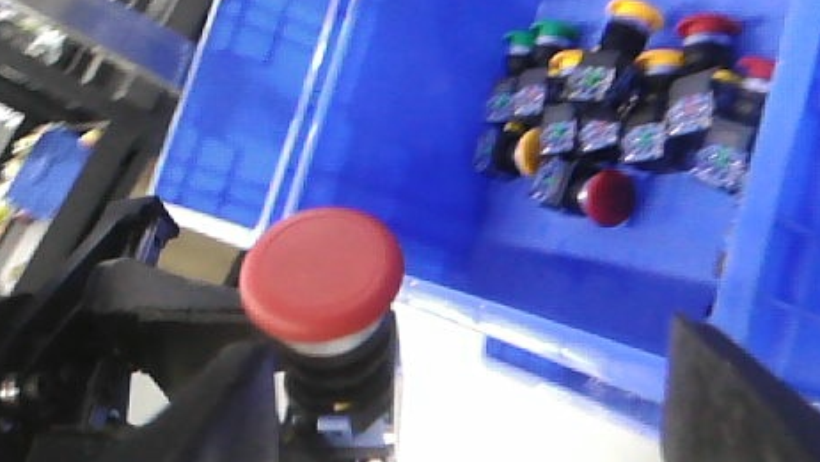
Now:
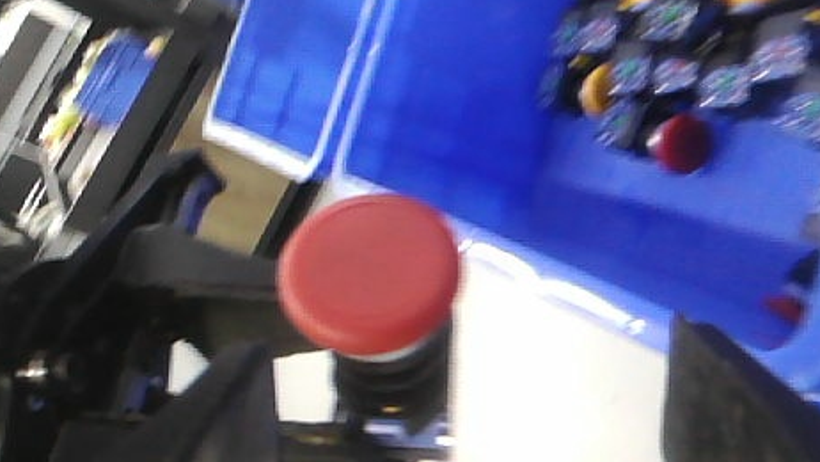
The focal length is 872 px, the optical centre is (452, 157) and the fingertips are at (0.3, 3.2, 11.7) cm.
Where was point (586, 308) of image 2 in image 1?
[523, 347]
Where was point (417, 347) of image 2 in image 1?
[365, 337]
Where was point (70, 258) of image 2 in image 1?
[38, 292]
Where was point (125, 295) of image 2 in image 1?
[88, 325]
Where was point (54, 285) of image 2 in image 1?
[23, 314]
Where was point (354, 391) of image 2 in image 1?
[306, 392]
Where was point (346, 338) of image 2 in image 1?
[301, 329]
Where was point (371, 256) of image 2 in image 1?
[321, 258]
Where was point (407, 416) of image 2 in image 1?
[355, 413]
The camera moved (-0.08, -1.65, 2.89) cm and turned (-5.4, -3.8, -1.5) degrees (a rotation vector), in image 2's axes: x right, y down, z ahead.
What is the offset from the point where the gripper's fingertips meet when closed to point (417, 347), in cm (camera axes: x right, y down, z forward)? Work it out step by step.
Same point in image 1: (365, 337)
Lens distortion: small
Without the rotation = (365, 337) rotated by (5.4, 3.8, 1.5) degrees = (420, 251)
Shift in y = 251 - 347 = -96 px
Pixels from centre = 251 - 157 = 94 px
Depth = (focal length · move down - pixels from centre · move ahead) / shift = (872 · (-1.65) - 94 · 2.89) / (-96) = (-1438.8 - 271.66) / (-96) = -1710.46 / (-96) = 17.8 cm
Right of the camera = (x - centre x) · depth / focal length = (417 - 452) · 17.8 / 872 = -0.7 cm
Down from the camera = (y - centre y) · depth / focal length = (347 - 157) · 17.8 / 872 = 3.9 cm
Offset = (right, down, depth) - fingertips = (-0.7, 3.9, 17.8) - (0.3, 3.2, 11.7) = (-1.0, 0.7, 6.1) cm
Between the fingers? no
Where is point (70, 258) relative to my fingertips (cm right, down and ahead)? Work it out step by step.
Same point in image 1: (38, 292)
Lens distortion: small
Without the rotation = (38, 292) rotated by (5.4, 3.8, 1.5) degrees = (108, 196)
Shift in y = 196 - 258 = -62 px
Pixels from centre = 196 - 157 = 39 px
Depth = (focal length · move down - pixels from centre · move ahead) / shift = (872 · (-1.65) - 39 · 2.89) / (-62) = (-1438.8 - 112.71) / (-62) = -1551.51 / (-62) = 25.0 cm
Right of the camera = (x - centre x) · depth / focal length = (70 - 452) · 25.0 / 872 = -11.0 cm
Down from the camera = (y - centre y) · depth / focal length = (258 - 157) · 25.0 / 872 = 2.9 cm
Offset = (right, down, depth) - fingertips = (-11.0, 2.9, 25.0) - (0.3, 3.2, 11.7) = (-11.3, -0.3, 13.3) cm
Between the fingers? no
